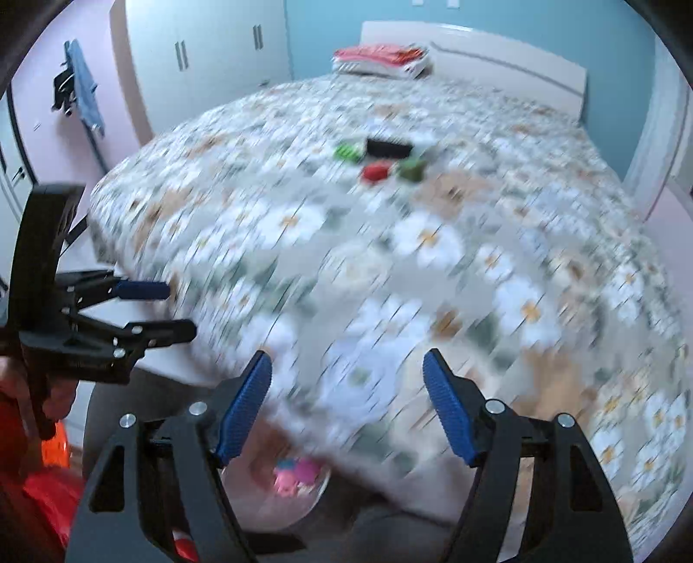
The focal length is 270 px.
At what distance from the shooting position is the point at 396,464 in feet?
0.531

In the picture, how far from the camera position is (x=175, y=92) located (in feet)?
4.196

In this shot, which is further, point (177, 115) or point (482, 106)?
point (177, 115)

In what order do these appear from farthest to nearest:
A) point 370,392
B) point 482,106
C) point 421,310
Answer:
point 482,106
point 421,310
point 370,392

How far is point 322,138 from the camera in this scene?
0.493 metres

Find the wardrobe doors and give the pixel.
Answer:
(208, 52)

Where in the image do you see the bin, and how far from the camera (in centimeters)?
[268,506], 36.7 centimeters

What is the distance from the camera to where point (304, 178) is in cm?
38.4

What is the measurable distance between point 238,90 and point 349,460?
8.797 feet

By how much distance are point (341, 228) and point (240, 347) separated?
0.526ft

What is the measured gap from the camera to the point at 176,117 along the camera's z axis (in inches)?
55.94

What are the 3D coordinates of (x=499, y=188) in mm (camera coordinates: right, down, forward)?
(242, -161, 359)

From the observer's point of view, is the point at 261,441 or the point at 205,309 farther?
the point at 261,441

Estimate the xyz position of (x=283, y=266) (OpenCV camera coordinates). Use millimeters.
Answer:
(-65, -21, 253)

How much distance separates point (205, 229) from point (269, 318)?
0.180m

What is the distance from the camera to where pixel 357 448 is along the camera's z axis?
0.176 meters

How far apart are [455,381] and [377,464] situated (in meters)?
0.128

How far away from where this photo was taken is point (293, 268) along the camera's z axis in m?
0.250

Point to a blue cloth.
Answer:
[84, 87]

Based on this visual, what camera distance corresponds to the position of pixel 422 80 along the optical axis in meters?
1.260
